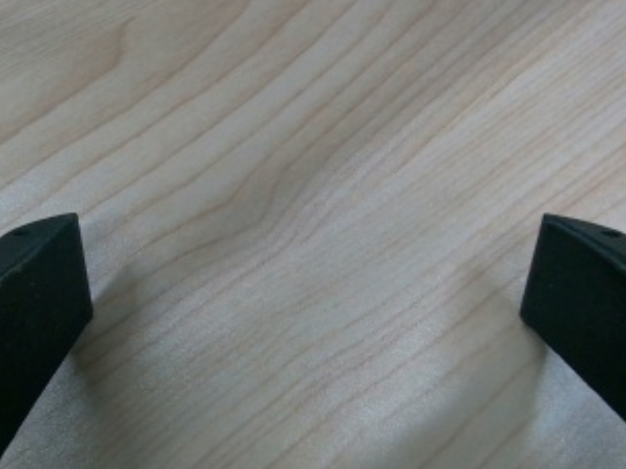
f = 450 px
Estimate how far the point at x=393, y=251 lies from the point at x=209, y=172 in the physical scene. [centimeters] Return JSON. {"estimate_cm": 3.5}
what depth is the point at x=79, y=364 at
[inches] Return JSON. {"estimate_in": 2.5}
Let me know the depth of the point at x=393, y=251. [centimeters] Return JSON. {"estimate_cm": 7.7}
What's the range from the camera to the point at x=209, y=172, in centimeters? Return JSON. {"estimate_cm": 7.9}
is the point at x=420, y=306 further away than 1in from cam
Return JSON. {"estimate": true}
